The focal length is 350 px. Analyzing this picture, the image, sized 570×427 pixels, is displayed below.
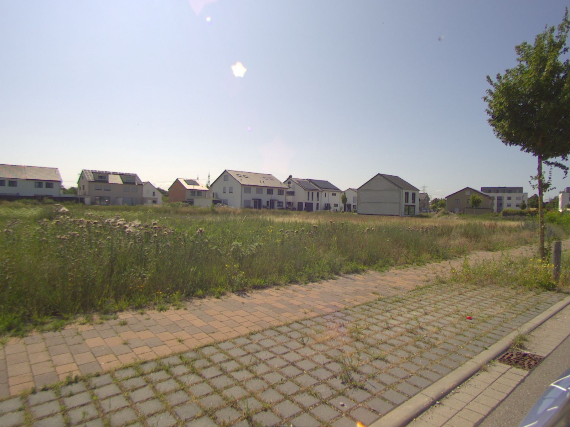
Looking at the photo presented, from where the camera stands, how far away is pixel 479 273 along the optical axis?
25.6 ft

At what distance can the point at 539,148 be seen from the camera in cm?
856

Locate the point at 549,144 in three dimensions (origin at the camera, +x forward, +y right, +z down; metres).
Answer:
(8.61, 6.35, -1.61)

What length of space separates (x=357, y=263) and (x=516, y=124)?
5121 mm

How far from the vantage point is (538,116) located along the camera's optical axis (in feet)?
29.0

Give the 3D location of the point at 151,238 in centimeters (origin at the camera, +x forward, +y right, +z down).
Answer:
(620, -235, 43)

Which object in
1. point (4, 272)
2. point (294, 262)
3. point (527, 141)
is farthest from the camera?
point (527, 141)

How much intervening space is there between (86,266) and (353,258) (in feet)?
18.4

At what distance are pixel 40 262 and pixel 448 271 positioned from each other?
7801mm

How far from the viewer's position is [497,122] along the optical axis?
29.6 ft

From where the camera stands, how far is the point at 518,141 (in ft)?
30.6

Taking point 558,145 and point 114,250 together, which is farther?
point 558,145

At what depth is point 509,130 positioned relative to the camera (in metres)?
9.02

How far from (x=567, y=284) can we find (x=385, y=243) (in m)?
3.84

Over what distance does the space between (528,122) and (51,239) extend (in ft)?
33.4

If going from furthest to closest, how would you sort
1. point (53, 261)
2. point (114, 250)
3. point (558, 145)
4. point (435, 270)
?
point (558, 145)
point (435, 270)
point (114, 250)
point (53, 261)

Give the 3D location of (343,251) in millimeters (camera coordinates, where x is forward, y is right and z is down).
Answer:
(8359, 1367, 857)

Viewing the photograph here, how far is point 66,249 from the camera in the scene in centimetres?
467

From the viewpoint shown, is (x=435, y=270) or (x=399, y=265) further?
(x=399, y=265)

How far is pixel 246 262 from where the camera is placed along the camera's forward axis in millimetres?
6368

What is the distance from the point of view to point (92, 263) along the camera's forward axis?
4.80 m

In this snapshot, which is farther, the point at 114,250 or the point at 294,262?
the point at 294,262

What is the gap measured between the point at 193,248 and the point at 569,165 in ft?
28.8
